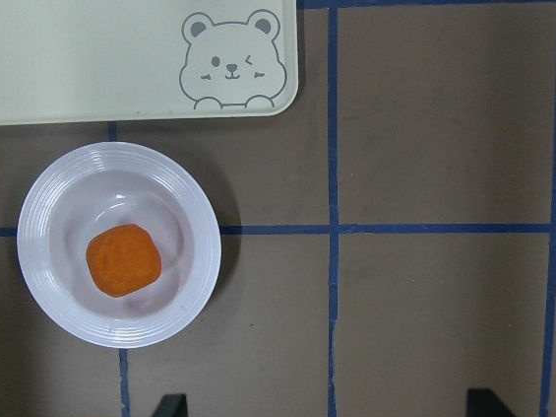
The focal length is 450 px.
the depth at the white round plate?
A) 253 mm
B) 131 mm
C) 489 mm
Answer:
C
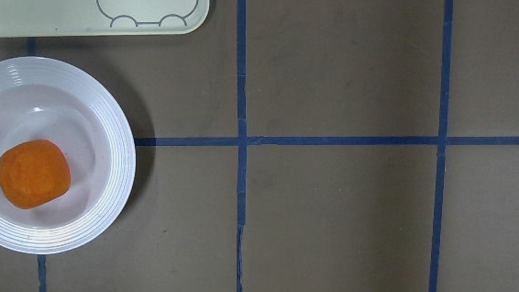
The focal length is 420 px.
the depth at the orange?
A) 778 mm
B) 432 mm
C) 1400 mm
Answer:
B
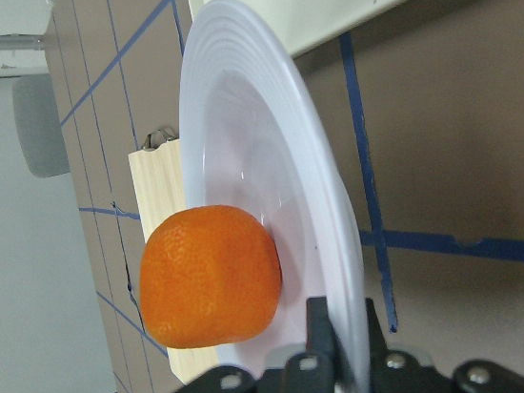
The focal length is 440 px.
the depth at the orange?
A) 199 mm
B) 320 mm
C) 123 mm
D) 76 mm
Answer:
A
